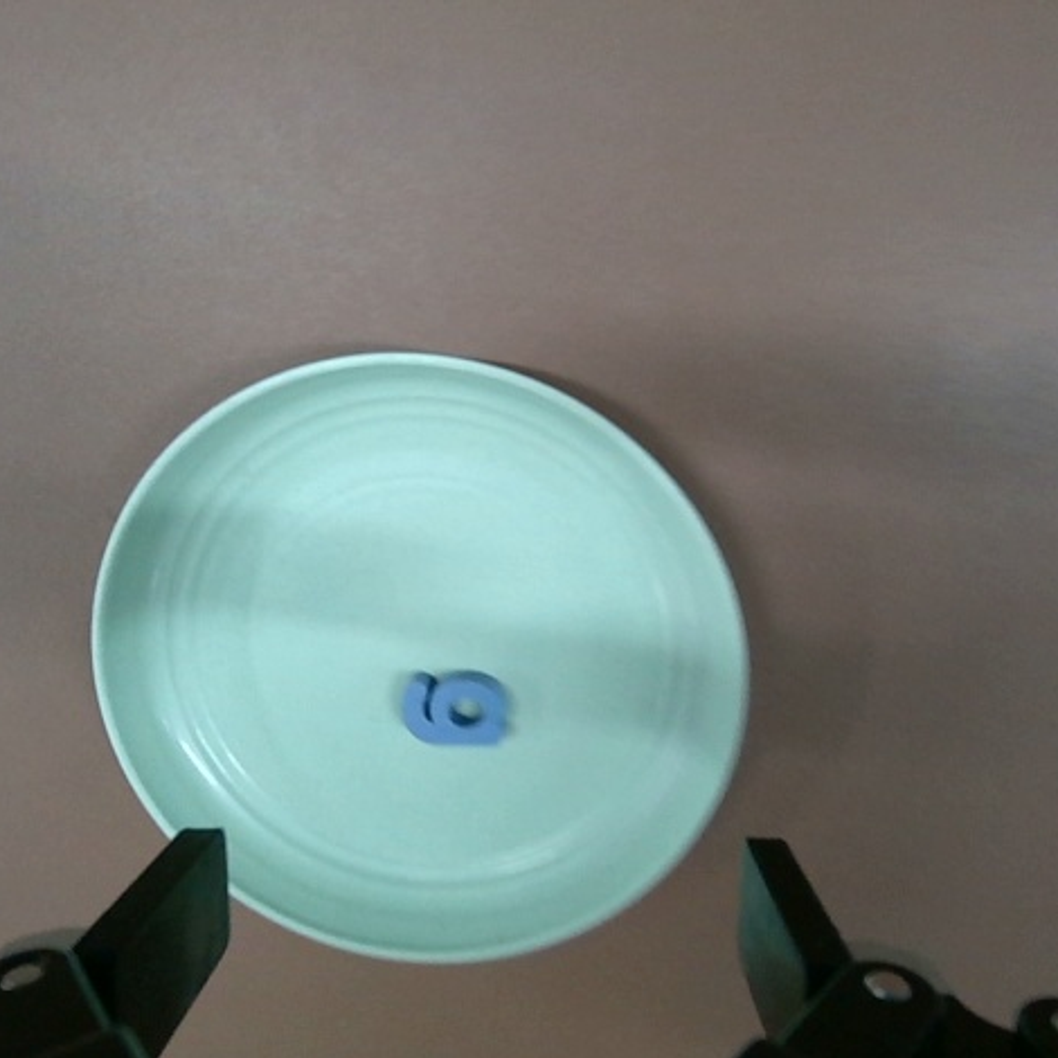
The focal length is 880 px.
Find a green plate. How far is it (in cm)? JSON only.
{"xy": [381, 518], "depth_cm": 27.5}
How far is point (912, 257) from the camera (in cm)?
25.0
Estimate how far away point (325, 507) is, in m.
0.275
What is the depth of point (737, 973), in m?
0.319
